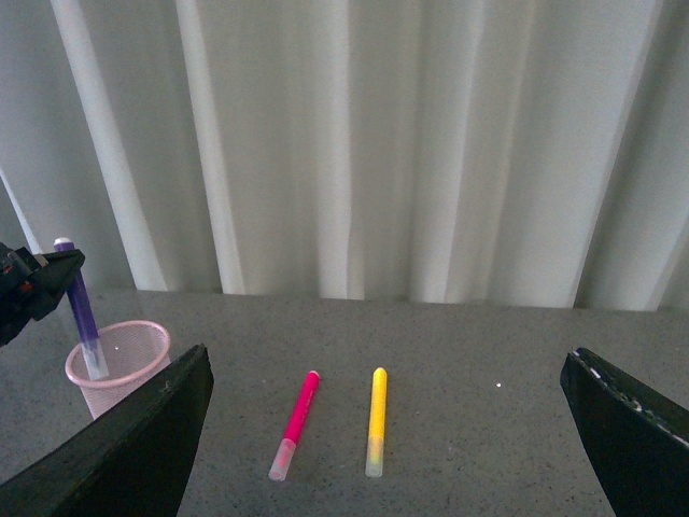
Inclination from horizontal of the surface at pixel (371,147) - 89°
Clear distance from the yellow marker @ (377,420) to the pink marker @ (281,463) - 6.1 cm
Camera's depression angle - 28°
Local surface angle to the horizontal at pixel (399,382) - 0°
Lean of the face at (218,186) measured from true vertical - 4°
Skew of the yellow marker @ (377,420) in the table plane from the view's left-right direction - 83°
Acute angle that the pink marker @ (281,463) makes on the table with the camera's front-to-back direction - 12°
